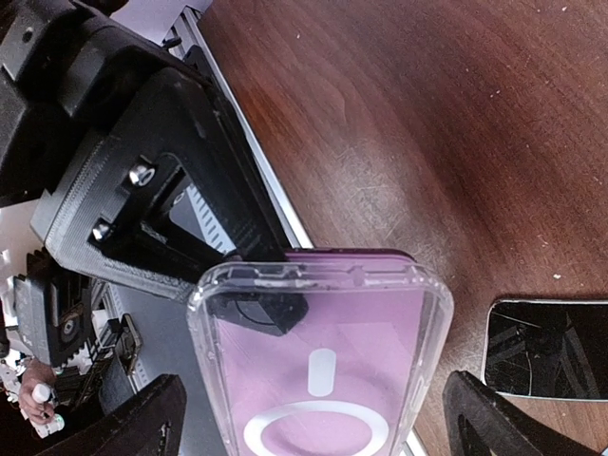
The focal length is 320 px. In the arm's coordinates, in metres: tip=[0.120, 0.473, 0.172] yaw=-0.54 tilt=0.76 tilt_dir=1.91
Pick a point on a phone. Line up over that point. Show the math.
Phone: pixel (545, 344)
Where the gripper would land: (335, 384)
Gap right in the picture ≈ 0.080 m
Gap up in the picture ≈ -0.025 m (as if seen from straight overhead; perspective puts the point's pixel above the landing spot)
Picture right, in the arm's axes = (cos(yaw), sin(yaw)) = (cos(-0.54), sin(-0.54)) = (0.858, -0.514)
Picture up, in the arm's axes = (-sin(yaw), cos(yaw)) = (0.514, 0.858)
Move = gap right × picture right + gap up × picture up = 0.080 × (0.858, -0.514) + (-0.025) × (0.514, 0.858) = (0.056, -0.063) m
Goal = tip + move = (0.120, 0.473) + (0.056, -0.063) = (0.176, 0.410) m
Distance to move = √(0.056² + (-0.063)²) = 0.084 m
Lined up already (within 0.02 m)? 0.084 ≥ 0.02, so no
